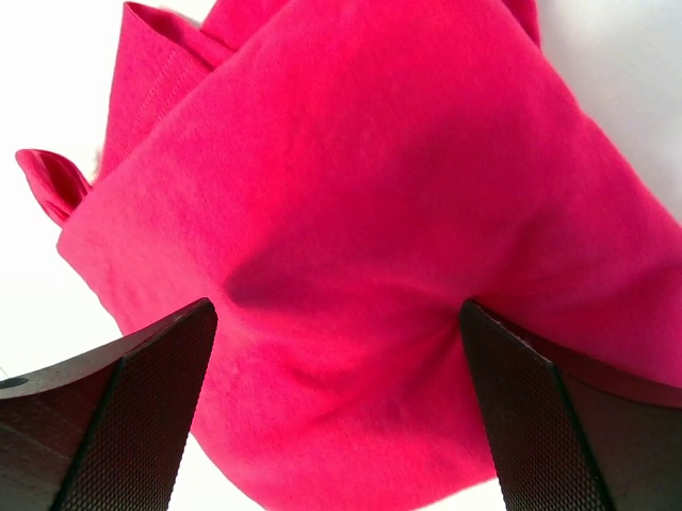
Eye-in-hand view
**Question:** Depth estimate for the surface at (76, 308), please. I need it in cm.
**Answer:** 26.9 cm

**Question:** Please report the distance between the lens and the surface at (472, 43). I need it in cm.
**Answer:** 9.7 cm

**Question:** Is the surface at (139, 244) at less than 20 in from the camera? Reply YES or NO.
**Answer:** YES

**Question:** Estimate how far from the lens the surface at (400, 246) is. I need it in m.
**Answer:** 0.121 m

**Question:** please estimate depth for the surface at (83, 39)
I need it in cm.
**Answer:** 18.1 cm

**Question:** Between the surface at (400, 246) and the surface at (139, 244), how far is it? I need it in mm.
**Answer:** 110 mm

